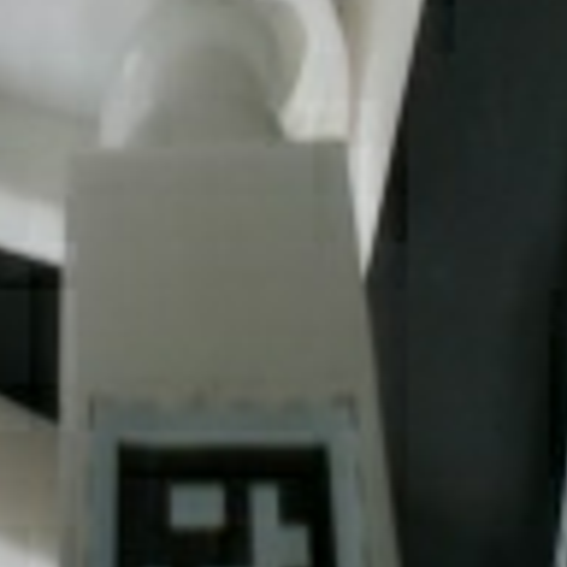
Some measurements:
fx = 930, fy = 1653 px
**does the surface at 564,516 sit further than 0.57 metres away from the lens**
Nope.

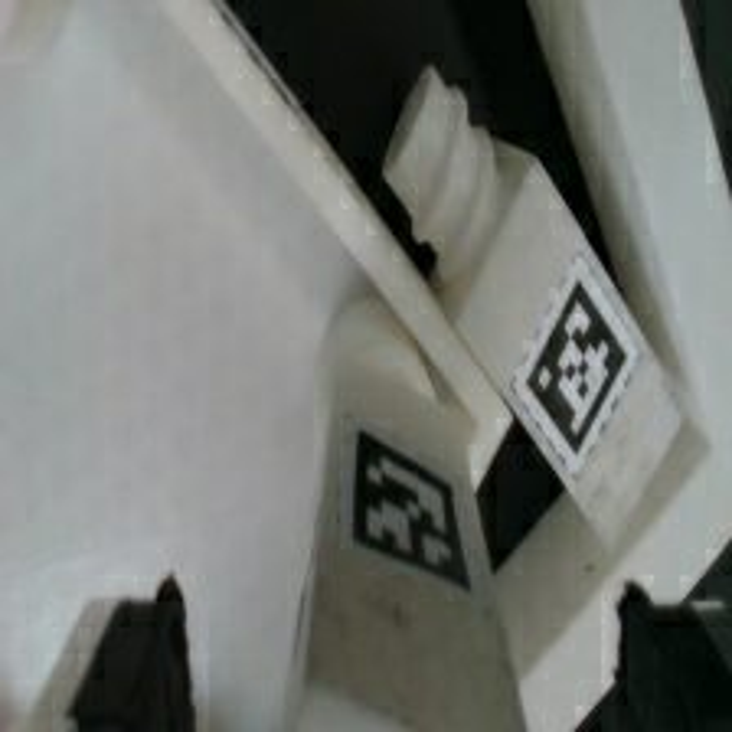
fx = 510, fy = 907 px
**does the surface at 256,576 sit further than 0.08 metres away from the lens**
Yep.

